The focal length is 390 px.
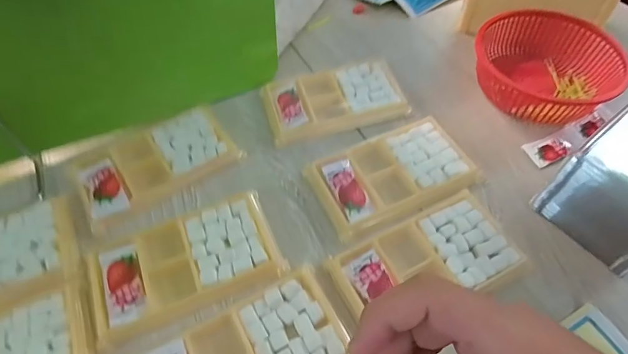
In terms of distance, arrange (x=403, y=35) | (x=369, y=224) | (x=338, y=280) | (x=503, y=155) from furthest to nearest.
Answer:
(x=403, y=35), (x=503, y=155), (x=369, y=224), (x=338, y=280)

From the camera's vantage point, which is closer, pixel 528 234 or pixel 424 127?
pixel 528 234

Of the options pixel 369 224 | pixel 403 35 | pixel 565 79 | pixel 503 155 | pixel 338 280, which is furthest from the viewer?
pixel 403 35

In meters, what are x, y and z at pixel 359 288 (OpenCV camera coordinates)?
(0.032, 0.079, 0.278)

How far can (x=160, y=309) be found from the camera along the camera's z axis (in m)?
0.28

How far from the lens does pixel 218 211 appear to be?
12.53 inches

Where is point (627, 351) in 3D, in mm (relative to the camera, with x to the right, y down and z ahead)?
(207, 115, 260)

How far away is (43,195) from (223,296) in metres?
0.19

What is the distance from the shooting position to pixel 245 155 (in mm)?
360

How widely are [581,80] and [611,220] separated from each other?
211 millimetres

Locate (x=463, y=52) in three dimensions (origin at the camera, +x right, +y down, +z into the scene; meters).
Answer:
(0.173, -0.143, 0.454)

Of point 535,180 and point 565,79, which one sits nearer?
point 535,180

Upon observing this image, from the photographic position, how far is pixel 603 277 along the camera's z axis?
29.2cm

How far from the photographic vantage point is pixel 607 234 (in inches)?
11.08

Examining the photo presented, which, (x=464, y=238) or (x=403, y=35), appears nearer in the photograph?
(x=464, y=238)

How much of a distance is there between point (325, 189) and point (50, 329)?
0.22 m

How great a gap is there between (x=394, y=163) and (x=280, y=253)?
126mm

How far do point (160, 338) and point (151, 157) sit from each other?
155mm

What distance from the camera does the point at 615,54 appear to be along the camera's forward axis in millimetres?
388

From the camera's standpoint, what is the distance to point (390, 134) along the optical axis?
1.194 ft

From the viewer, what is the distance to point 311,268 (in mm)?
294

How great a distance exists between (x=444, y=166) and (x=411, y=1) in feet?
0.88

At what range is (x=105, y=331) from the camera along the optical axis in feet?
0.88
